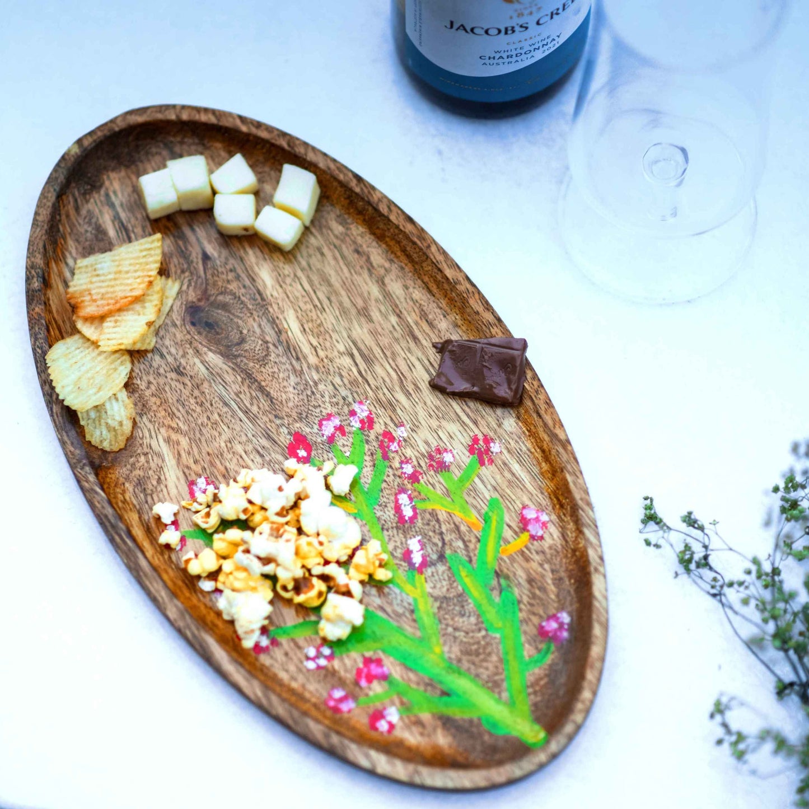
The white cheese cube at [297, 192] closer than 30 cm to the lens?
no
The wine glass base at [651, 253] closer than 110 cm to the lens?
yes
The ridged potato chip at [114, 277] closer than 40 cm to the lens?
no
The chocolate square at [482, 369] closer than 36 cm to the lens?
no
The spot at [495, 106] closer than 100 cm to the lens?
yes
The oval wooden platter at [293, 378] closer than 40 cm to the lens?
no
